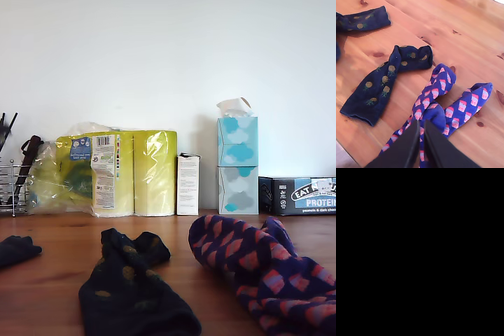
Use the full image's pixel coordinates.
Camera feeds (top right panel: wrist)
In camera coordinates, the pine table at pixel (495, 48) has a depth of 60.4 cm.
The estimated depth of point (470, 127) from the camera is 46.5 cm.
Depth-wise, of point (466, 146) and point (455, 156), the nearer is point (455, 156).
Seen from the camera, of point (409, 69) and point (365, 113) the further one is point (409, 69).
